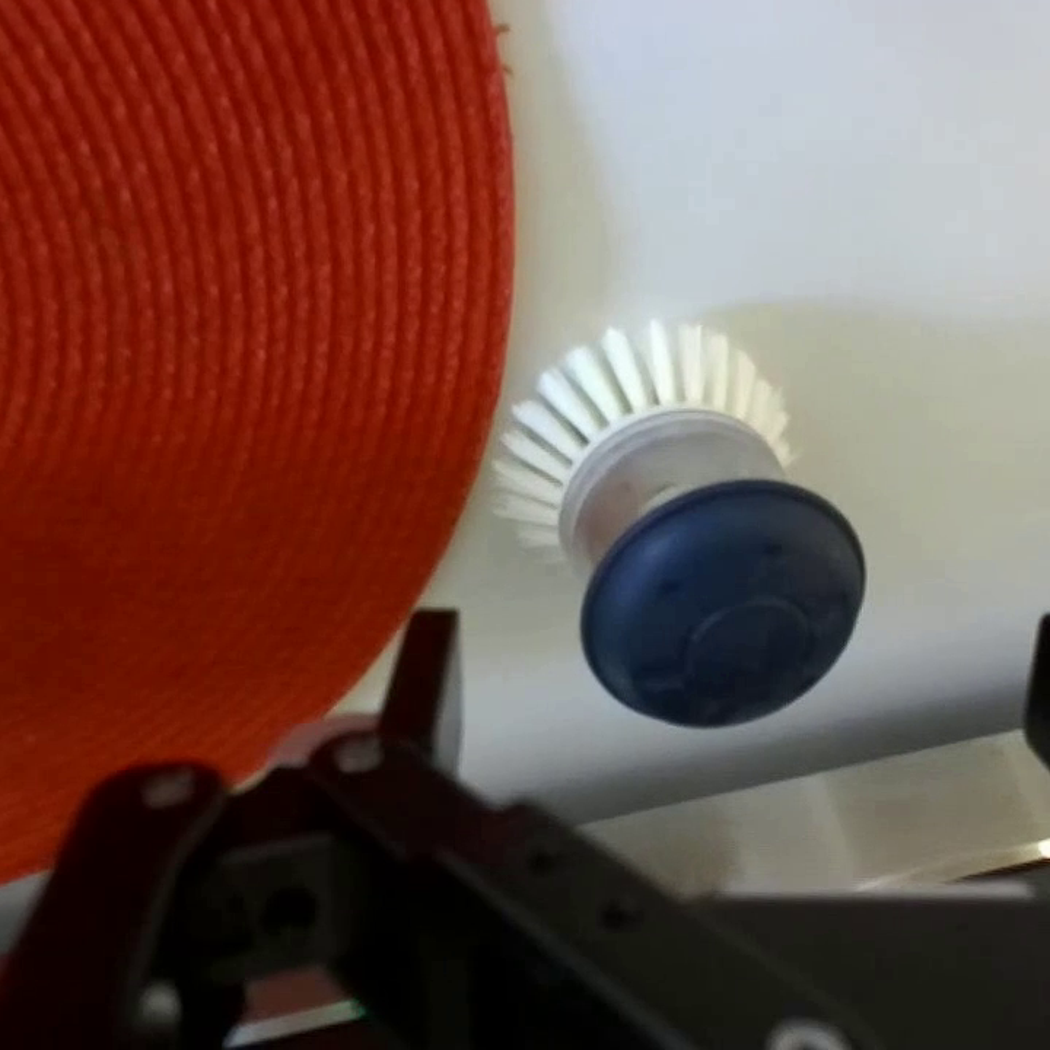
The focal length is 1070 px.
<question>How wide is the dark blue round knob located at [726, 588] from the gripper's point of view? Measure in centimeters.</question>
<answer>Looks like 5.6 centimeters.</answer>
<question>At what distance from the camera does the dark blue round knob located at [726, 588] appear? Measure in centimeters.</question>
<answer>That's 19.8 centimeters.</answer>
